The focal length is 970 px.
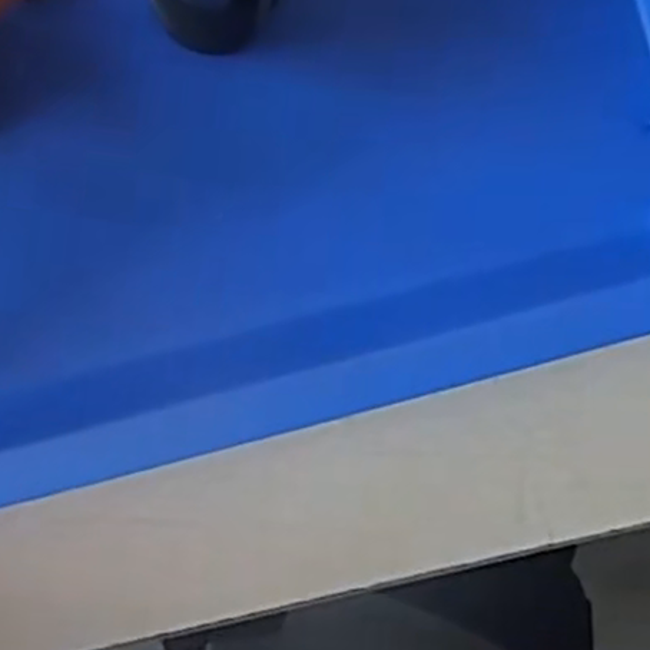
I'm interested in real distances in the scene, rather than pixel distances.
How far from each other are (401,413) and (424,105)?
0.091m

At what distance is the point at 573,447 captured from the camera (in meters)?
0.297

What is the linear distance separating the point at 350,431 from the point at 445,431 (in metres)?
0.028

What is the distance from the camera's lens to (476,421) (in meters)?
0.295

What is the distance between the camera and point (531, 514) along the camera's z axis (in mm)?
298

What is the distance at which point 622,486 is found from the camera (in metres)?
0.297

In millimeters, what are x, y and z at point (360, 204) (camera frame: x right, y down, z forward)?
(10, -37, 293)

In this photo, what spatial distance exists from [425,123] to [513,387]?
0.081m

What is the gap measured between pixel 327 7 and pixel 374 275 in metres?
0.081

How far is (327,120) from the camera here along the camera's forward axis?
288 millimetres

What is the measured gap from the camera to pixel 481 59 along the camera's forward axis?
0.286 metres

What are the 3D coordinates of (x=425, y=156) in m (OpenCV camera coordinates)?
(0.030, -0.051, 0.291)

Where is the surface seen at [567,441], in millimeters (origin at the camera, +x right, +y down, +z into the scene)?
(69, 32, 297)

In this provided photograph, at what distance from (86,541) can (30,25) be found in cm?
15.1

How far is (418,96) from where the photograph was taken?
289 millimetres

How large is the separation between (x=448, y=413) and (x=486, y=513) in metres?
0.031

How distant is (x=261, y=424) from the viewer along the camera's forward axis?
0.269m

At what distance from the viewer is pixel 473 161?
0.292 meters
